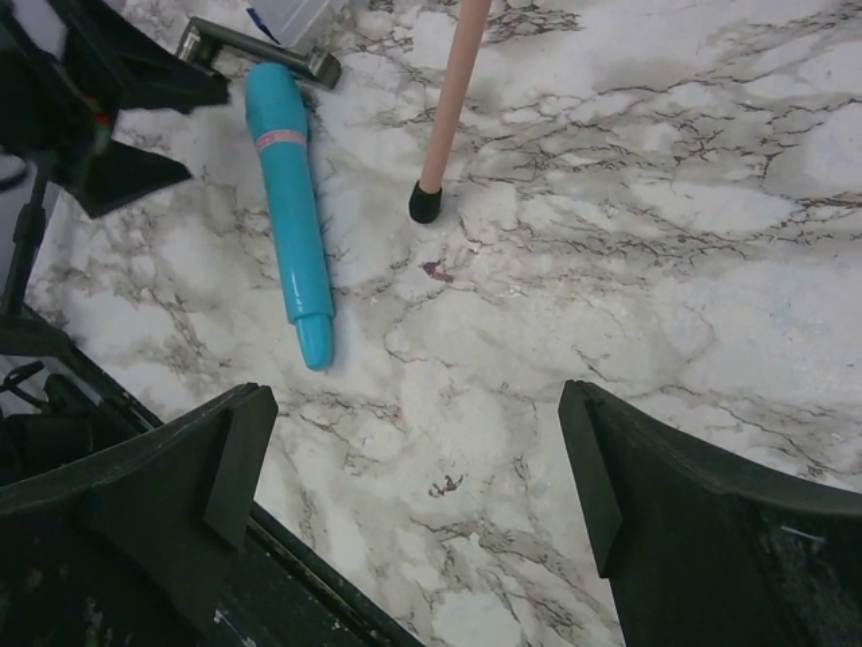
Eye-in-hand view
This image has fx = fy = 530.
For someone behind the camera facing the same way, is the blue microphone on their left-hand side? yes
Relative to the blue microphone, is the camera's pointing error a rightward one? yes
